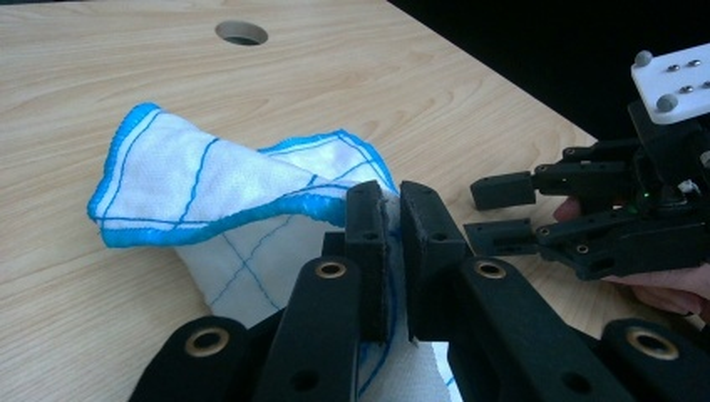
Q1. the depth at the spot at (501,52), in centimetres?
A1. 59.3 cm

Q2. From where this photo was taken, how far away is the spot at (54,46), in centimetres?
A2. 27.3 cm

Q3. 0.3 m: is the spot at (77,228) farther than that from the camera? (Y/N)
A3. N

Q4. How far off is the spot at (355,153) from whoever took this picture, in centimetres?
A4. 26.0 cm

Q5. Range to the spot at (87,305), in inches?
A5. 6.4 in

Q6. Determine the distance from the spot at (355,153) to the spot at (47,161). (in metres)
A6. 0.185 m

